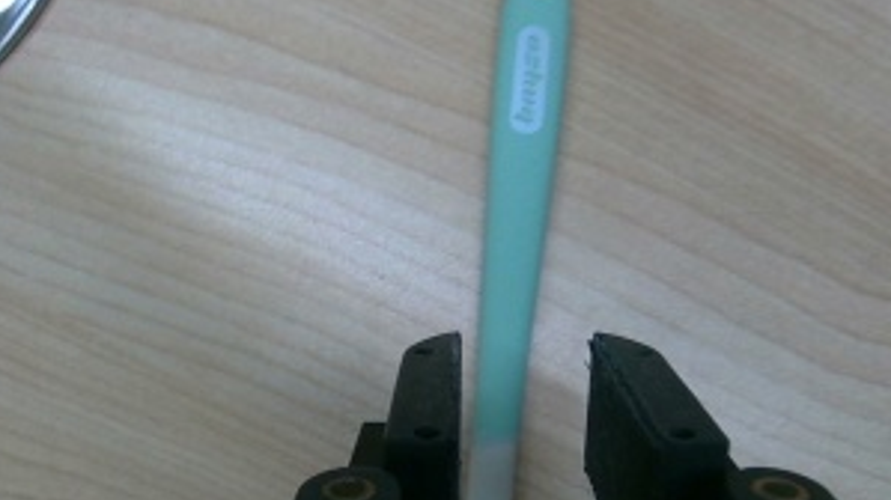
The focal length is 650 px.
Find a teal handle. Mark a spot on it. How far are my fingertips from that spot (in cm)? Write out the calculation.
Where the fingertips would meet: pixel (523, 382), depth: about 11.2 cm
Teal handle: pixel (531, 49), depth: about 14.4 cm
Ahead = object depth - fingertip depth = 14.4 - 11.2 = 3.2 cm
Right of the fingertips: about 0.4 cm
Down from the fingertips: about -7.3 cm
Distance = sqrt(ahead^2 + right^2 + down^2) = sqrt(3.2^2 + 0.4^2 + (-7.3)^2) = 8.0 cm
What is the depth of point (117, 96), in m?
0.14
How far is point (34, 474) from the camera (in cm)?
13.7
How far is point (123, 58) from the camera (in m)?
0.15
